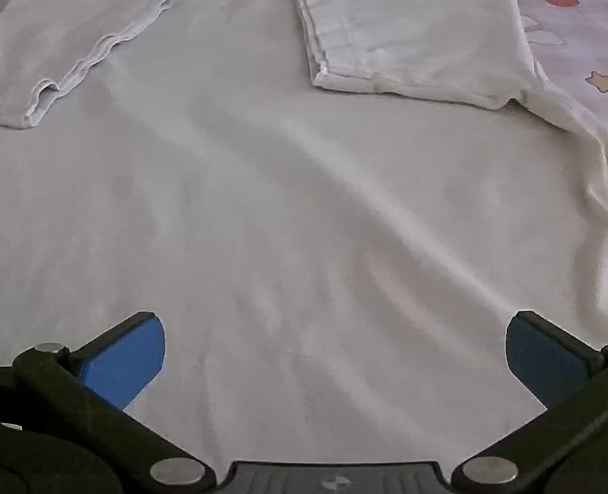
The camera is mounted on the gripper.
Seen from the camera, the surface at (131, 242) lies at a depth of 24.2 cm.
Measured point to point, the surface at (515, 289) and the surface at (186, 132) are 19.1 cm apart.
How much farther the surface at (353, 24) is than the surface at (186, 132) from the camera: 5.9 cm.
